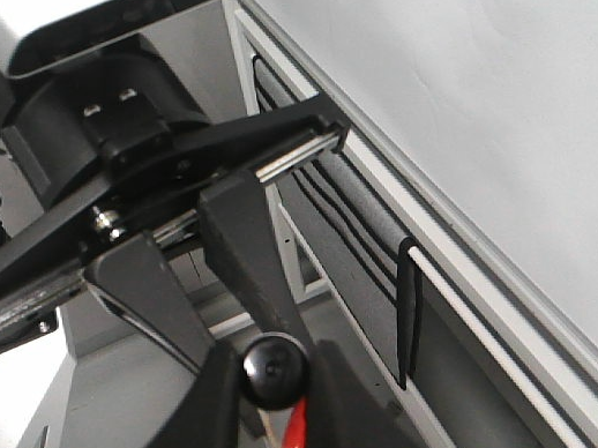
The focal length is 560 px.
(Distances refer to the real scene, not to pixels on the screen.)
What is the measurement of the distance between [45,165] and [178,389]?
1.151m

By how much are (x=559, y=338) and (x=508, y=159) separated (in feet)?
0.364

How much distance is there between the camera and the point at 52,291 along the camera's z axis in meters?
0.182

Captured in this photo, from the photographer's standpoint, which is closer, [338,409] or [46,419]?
[338,409]

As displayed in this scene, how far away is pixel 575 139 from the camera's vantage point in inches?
10.72

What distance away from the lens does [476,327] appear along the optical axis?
0.457 m

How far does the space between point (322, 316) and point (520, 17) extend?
1.094 metres

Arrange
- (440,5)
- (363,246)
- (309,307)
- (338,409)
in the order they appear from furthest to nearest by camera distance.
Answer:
1. (309,307)
2. (363,246)
3. (440,5)
4. (338,409)

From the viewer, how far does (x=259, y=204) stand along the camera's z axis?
18.9 centimetres

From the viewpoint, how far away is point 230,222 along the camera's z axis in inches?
7.22

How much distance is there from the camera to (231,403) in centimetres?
8.7

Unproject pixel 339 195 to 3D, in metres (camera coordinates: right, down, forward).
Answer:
(0.046, -0.031, 0.631)

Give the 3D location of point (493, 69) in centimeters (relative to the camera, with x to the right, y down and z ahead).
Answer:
(10.3, -8.2, 30.8)

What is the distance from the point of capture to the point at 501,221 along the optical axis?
0.358m

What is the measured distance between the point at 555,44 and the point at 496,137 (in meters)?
0.074

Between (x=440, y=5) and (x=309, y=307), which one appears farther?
(x=309, y=307)

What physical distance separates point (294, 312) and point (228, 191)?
0.045 m

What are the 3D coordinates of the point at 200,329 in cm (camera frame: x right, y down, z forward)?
(-3.0, 3.2, 17.2)

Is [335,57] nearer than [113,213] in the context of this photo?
No

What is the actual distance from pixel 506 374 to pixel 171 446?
1.448ft

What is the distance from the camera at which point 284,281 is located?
0.601 feet

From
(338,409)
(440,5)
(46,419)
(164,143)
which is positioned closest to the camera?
(338,409)

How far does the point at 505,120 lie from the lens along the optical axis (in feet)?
1.034
